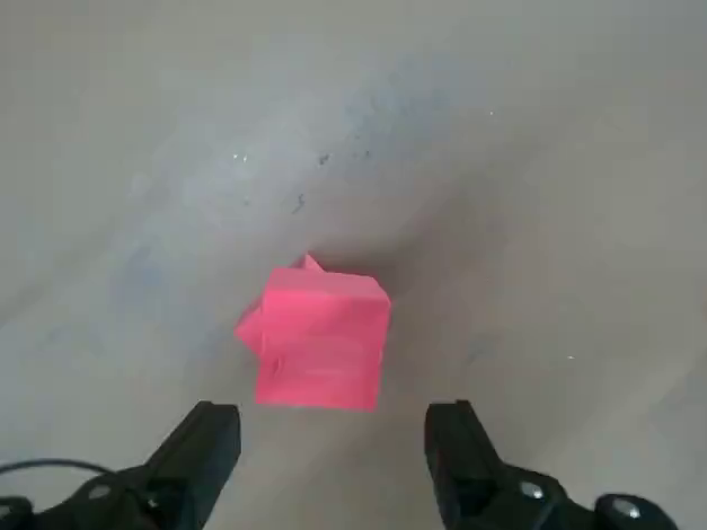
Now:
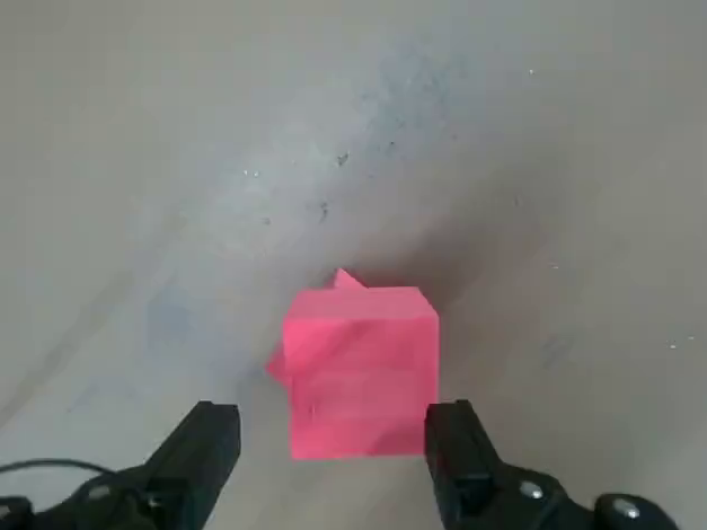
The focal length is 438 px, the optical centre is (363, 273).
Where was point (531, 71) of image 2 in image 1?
[491, 115]
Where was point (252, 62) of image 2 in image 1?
[257, 60]
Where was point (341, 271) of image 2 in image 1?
[308, 255]
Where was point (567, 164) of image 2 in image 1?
[508, 197]
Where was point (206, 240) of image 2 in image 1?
[190, 210]
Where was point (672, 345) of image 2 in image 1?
[568, 358]
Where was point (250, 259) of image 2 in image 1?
[227, 233]
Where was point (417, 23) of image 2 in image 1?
[405, 56]
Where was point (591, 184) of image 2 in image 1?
[524, 217]
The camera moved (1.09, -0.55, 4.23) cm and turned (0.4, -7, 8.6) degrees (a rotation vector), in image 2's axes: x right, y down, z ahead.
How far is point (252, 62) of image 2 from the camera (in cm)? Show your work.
In image 1: (257, 60)
Lens distortion: small
With the camera's turn undone = (257, 60) rotated by (-0.4, 7, -8.6) degrees = (283, 83)
Disparity in x = 283 - 252 = 31 px
Pixels from centre = 283 - 363 = -80 px
Depth = (focal length · move right - pixels from centre · move ahead) / disparity = (438 · 1.09 - (-80) · 4.23) / 31 = (477.42 - (-338.4)) / 31 = 815.82 / 31 = 26.3 cm
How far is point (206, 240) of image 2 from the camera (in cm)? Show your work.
In image 1: (190, 210)
Lens distortion: small
With the camera's turn undone = (190, 210) rotated by (-0.4, 7, -8.6) degrees = (242, 237)
Disparity in x = 242 - 206 = 36 px
Pixels from centre = 242 - 363 = -121 px
Depth = (focal length · move right - pixels from centre · move ahead) / disparity = (438 · 1.09 - (-121) · 4.23) / 36 = (477.42 - (-511.83)) / 36 = 989.25 / 36 = 27.5 cm
